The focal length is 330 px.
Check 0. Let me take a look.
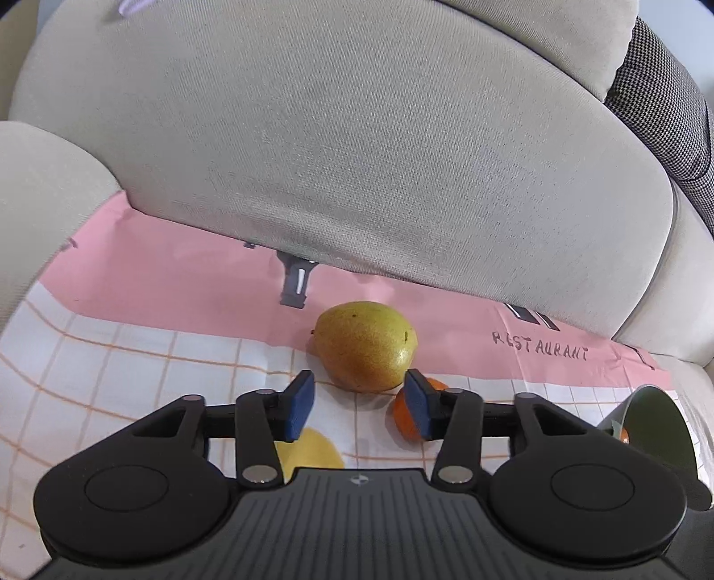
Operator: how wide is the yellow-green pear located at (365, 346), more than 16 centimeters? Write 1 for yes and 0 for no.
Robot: 0
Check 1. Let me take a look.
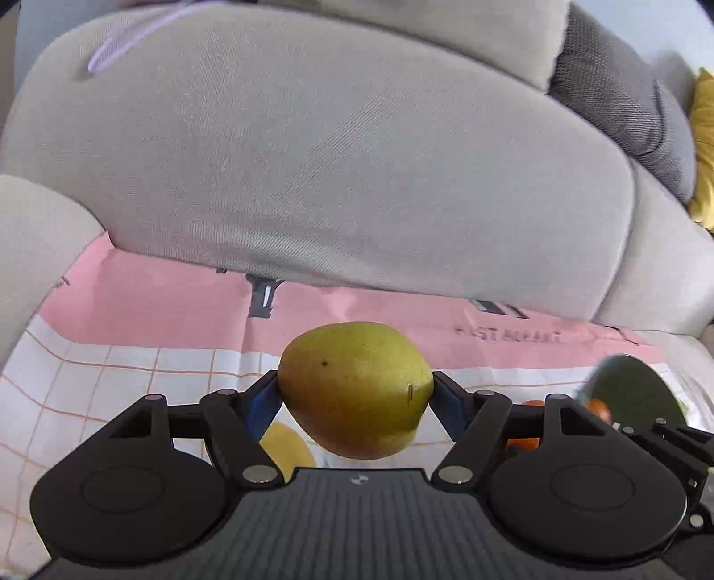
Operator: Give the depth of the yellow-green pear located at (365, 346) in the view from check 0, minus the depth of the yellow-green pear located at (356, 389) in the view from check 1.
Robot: 8 centimeters
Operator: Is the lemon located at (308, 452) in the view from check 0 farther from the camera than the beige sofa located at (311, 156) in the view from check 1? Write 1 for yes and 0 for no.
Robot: 0
